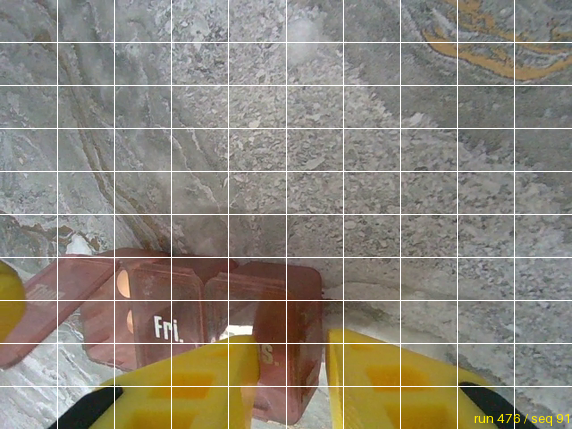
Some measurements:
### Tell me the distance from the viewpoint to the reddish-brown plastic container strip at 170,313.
4.1 inches.

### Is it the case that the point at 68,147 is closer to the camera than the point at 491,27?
No.

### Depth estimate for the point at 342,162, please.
3.9 inches.

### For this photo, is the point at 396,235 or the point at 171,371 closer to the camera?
The point at 171,371.

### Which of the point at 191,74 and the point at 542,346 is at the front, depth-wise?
The point at 542,346.

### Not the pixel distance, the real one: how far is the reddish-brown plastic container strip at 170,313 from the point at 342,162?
2.6 inches.

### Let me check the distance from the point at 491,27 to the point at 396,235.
2.1 inches.

